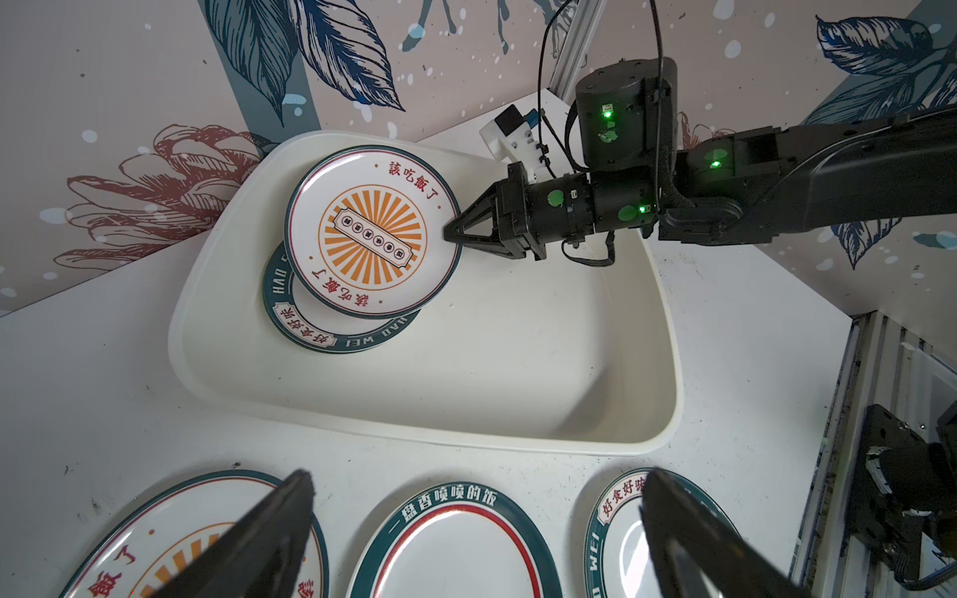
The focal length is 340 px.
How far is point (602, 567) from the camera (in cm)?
31.2
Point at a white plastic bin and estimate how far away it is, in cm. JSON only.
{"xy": [414, 430], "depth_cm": 26.0}
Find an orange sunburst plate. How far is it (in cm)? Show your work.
Location: (370, 233)
Opposite edges: (369, 146), (376, 318)
Size in the image = sqrt((376 - 369)^2 + (318 - 146)^2) = 172 px
Real size: about 19.0 cm
Distance from the camera = focal length * real size / size in the image = 340 * 19.0 / 172 = 37.6 cm
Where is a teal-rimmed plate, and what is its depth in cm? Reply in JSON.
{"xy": [332, 332], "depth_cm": 36.3}
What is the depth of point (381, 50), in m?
0.46
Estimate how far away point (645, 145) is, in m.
0.26
